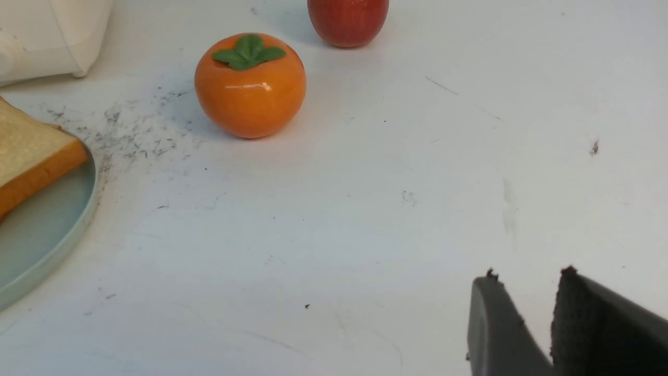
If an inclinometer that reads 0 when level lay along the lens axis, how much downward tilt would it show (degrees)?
42
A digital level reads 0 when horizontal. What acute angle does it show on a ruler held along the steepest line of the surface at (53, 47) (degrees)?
84
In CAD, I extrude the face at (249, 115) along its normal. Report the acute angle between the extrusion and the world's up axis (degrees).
86
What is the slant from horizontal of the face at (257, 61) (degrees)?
6
